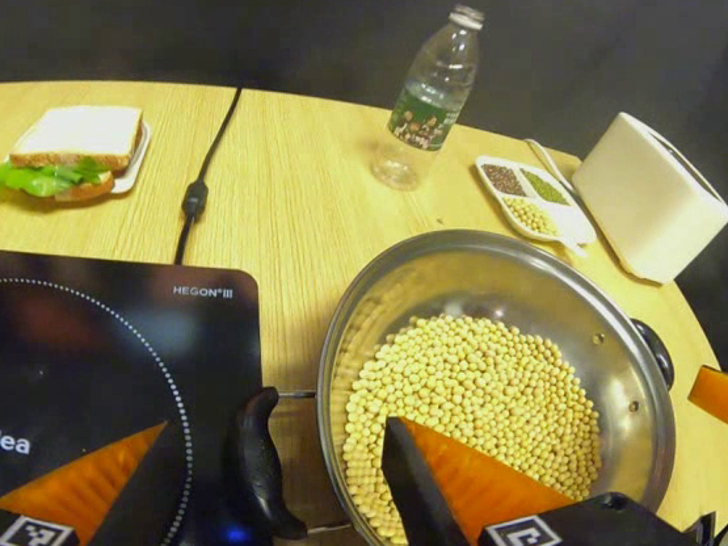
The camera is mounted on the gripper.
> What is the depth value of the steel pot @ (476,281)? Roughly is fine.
The depth is 31 cm.
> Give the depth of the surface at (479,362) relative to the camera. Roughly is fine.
It's roughly 30 cm from the lens.
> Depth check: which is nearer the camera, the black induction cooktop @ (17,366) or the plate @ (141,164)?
It looks like the black induction cooktop is nearer.
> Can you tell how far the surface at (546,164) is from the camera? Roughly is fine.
It's roughly 65 cm from the lens.
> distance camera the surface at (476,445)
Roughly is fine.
Maybe 25 cm.
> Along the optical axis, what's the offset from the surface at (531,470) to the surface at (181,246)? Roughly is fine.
Roughly 4 cm.
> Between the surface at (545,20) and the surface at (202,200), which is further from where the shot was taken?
The surface at (545,20) lies farther out.
